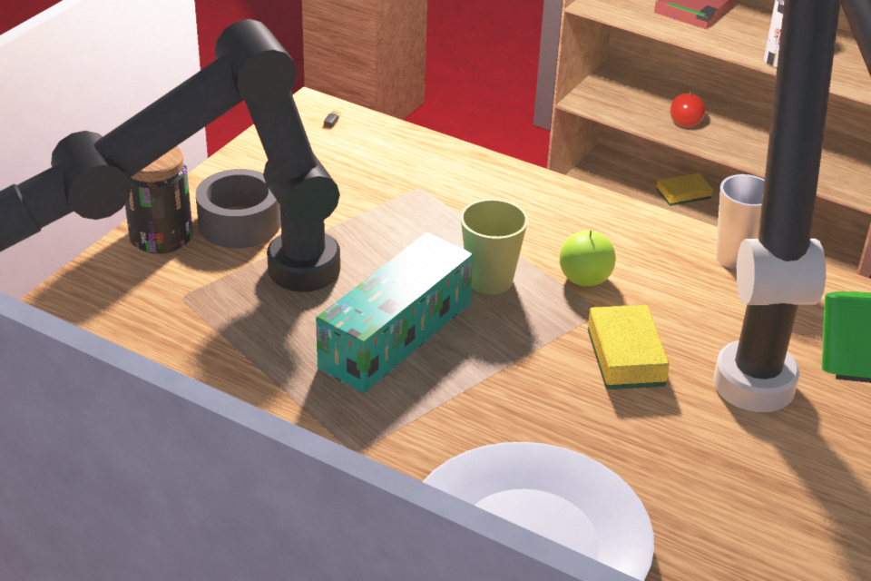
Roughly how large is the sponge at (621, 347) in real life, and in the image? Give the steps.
Actual size ≈ 7.5 cm
Edge pixels: (593, 349), (662, 345)
Size in pixels = √((662 − 593)² + (349 − 345)²) = 69 px
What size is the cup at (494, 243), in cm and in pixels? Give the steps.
Actual size ≈ 11.1 cm
Edge pixels: (494, 199), (494, 293)
Size in pixels = 293 − 199 = 94 px
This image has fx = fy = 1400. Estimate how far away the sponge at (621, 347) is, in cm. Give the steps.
Depth = focal length × actual size / size in pixels = 1400 × 7.5 / 69 = 152.2 cm
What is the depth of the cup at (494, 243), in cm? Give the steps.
Depth = focal length × actual size / size in pixels = 1400 × 11.1 / 94 = 165.3 cm
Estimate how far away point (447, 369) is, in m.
1.543
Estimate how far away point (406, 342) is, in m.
1.540
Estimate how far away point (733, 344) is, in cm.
153.8
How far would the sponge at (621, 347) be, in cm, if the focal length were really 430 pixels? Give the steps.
Depth = focal length × actual size / size in pixels = 430 × 7.5 / 69 = 46.7 cm
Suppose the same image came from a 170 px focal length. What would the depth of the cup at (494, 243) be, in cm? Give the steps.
Depth = focal length × actual size / size in pixels = 170 × 11.1 / 94 = 20.1 cm
